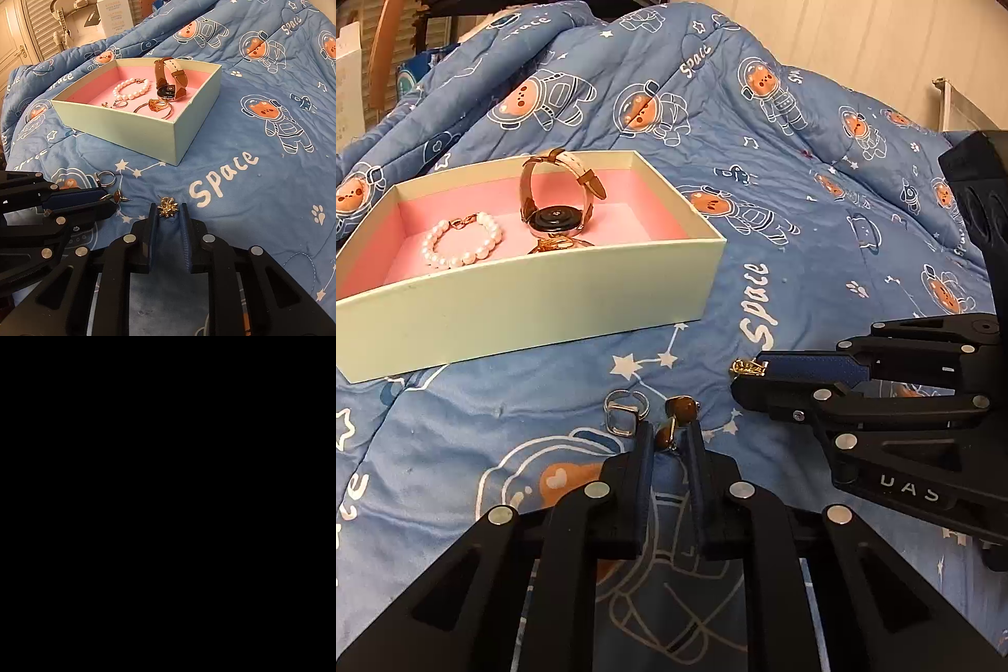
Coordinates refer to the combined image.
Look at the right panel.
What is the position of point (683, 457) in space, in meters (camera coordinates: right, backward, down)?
(0.004, -0.116, 0.046)

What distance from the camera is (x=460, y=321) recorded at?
109 millimetres

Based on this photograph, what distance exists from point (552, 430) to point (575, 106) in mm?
329

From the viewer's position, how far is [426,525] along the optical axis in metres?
0.07

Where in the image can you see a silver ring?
[623, 414]

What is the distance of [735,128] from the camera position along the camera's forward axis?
0.37 metres

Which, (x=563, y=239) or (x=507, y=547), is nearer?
(x=507, y=547)

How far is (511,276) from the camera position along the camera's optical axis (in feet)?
0.35

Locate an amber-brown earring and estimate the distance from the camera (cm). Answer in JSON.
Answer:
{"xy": [672, 421], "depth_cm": 12.5}

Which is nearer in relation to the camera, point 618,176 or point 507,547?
point 507,547

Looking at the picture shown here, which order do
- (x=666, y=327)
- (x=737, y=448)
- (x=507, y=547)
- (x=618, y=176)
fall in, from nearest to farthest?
(x=507, y=547)
(x=737, y=448)
(x=666, y=327)
(x=618, y=176)

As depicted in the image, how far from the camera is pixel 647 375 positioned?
0.14m

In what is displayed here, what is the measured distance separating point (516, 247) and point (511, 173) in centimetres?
6.5

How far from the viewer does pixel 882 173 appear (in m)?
0.40

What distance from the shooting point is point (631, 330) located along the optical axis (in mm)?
154

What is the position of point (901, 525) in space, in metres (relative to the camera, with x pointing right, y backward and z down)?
(0.108, -0.099, 0.087)

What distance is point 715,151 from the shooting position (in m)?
0.36

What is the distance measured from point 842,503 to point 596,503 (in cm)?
10.3

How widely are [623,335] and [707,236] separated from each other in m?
0.06
